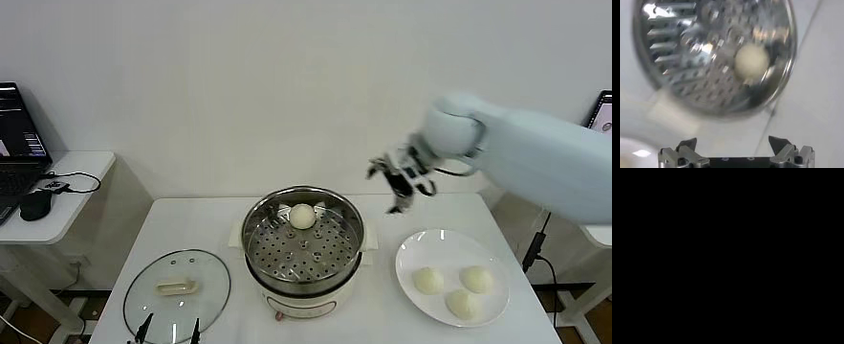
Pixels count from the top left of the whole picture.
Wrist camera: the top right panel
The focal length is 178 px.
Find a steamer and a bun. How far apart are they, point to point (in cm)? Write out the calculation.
Steamer: at (687, 68), depth: about 32.9 cm
Bun: at (752, 60), depth: about 33.9 cm
Gap across the image: about 12.3 cm
Depth gap = 33.9 - 32.9 = 1.0 cm
Straight-line distance = sqrt(gap across the image^2 + depth gap^2) = sqrt(12.3^2 + 1.0^2) = 12.3 cm
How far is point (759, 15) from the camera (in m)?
0.393
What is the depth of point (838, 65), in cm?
57.3
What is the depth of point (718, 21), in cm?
35.2
